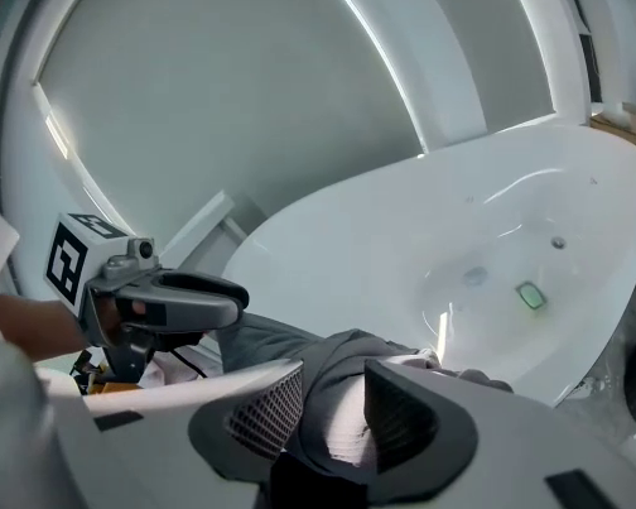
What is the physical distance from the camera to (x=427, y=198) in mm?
609

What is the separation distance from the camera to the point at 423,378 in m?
0.071

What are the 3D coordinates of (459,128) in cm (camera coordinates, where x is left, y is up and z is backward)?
(-49.6, 46.6, -51.8)

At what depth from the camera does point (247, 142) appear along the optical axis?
0.716 meters

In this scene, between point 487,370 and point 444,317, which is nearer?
point 487,370

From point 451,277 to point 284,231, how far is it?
618mm

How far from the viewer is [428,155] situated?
0.555m

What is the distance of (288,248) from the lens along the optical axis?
19.59 inches

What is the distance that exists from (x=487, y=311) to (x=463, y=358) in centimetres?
17.7

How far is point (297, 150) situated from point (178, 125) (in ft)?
1.761

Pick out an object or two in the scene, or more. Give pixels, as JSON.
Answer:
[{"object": "cloth ridge", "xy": [331, 364]}]

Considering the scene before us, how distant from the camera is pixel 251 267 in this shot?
1.269 feet

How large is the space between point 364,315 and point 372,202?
37.4cm

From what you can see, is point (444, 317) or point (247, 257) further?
point (444, 317)

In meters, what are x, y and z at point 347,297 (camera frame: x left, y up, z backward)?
(-0.090, -0.130, -0.565)

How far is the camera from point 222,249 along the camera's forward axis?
599 mm

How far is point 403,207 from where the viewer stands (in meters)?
0.625

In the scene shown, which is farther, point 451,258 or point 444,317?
point 451,258
